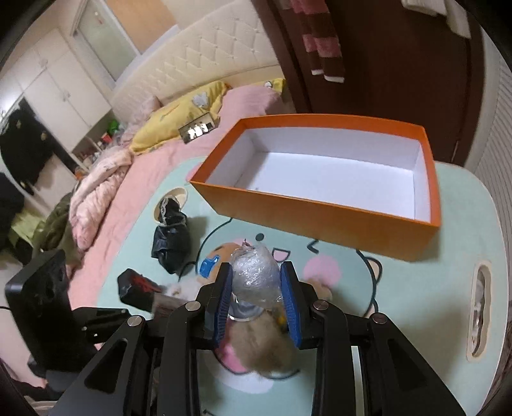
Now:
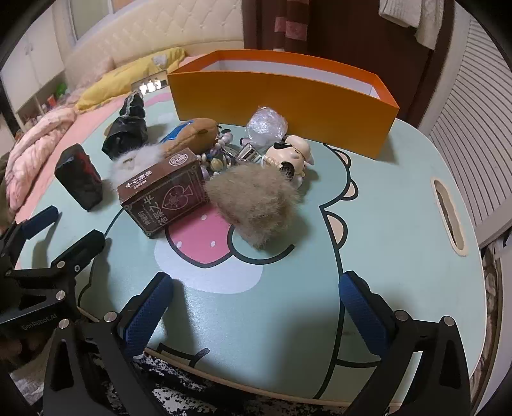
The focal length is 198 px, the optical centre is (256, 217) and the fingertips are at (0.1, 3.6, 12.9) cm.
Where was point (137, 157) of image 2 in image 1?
[181, 291]
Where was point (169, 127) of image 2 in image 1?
[209, 223]
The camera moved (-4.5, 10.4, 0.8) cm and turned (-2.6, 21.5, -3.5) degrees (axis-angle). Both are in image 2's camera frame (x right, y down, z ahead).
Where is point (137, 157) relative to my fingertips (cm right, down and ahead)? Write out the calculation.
Match in image 1: (181, 291)
Lens distortion: too large to triangulate
Estimated depth ≈ 14.1 cm
Right of the camera ≈ -10.1 cm
Down from the camera ≈ -5.2 cm
From the fingertips = (right, down, depth) − fingertips = (-10.1, -5.2, 14.1) − (0.1, 3.6, 12.9) = (-10.2, -8.8, 1.2) cm
Between the fingers? no
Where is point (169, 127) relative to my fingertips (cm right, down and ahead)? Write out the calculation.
Match in image 1: (209, 223)
Lens distortion: too large to triangulate
Estimated depth ≈ 21.1 cm
Right of the camera ≈ -10.9 cm
Down from the camera ≈ -11.2 cm
From the fingertips = (right, down, depth) − fingertips = (-10.9, -11.2, 21.1) − (0.1, 3.6, 12.9) = (-11.0, -14.8, 8.2) cm
Between the fingers? no
